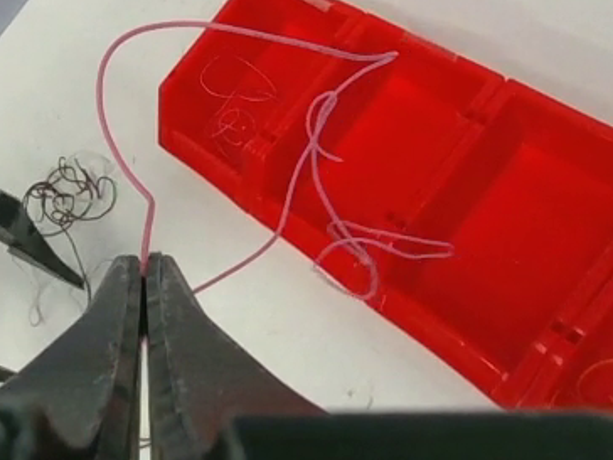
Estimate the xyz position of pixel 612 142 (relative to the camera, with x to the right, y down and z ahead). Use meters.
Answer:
(0.182, -0.055, 0.489)

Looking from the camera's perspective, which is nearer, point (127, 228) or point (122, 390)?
point (122, 390)

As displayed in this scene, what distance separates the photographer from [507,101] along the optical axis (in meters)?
0.517

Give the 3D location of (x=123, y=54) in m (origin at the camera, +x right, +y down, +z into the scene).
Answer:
(-0.194, -0.187, 0.748)

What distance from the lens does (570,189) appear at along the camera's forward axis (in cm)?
56.2

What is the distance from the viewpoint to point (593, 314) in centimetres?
45.9

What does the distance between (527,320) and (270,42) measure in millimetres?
326

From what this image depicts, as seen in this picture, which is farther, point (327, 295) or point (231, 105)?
point (231, 105)

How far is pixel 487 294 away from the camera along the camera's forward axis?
55.7 cm

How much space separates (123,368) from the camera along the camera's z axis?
0.281 ft

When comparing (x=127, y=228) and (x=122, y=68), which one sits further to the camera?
(x=122, y=68)

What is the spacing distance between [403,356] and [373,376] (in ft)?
0.088

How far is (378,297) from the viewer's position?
1.763 ft

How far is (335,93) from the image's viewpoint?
58.8 cm

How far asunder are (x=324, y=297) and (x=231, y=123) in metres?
0.187

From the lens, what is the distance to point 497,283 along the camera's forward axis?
557 millimetres

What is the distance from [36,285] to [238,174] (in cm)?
25.0
